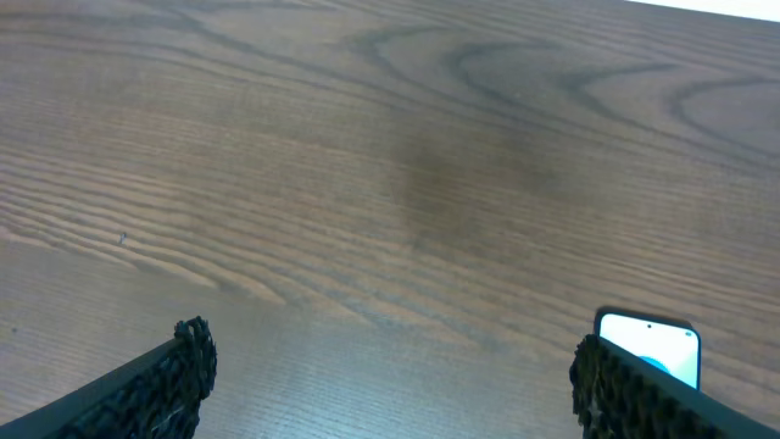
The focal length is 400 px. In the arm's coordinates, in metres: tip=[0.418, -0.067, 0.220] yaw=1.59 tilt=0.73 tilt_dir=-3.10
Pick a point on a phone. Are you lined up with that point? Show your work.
Phone: pixel (662, 339)
Where the gripper would land if it went straight down: (396, 340)
Error right in the image ≈ 0.202 m
Error up in the image ≈ 0.002 m
Image right, in the arm's axes = (cos(yaw), sin(yaw)) = (cos(1.59), sin(1.59)) = (-0.019, 1.000)
Image up, in the arm's axes = (-sin(yaw), cos(yaw)) = (-1.000, -0.019)
Move = error right × image right + error up × image up = 0.202 × (-0.019, 1.000) + 0.002 × (-1.000, -0.019) = (-0.006, 0.202) m
New position = tip + move = (0.418, -0.067) + (-0.006, 0.202) = (0.412, 0.135) m
Distance to move = √((-0.006)² + 0.202²) = 0.202 m
Lined up (within 0.02 m)? 0.202 ≥ 0.02, so no
